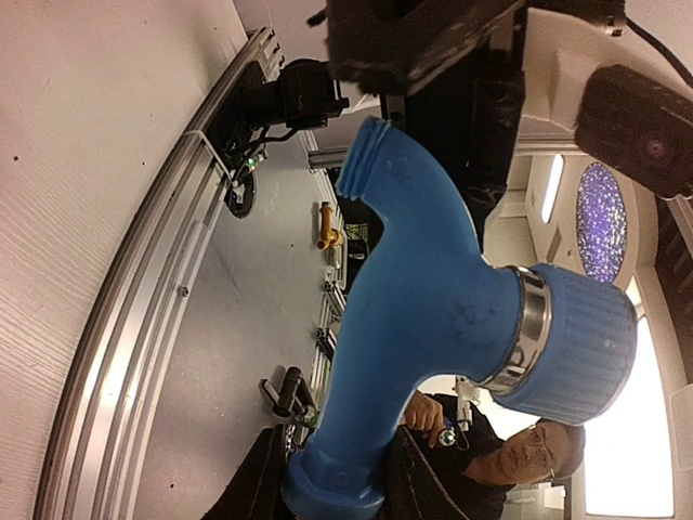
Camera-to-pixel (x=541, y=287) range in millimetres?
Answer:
70 millimetres from the camera.
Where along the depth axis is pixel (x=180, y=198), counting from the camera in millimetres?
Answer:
Estimated at 364 millimetres.
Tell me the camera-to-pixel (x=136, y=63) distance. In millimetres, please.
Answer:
300 millimetres or so.
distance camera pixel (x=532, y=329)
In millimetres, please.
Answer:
Close to 66 millimetres.
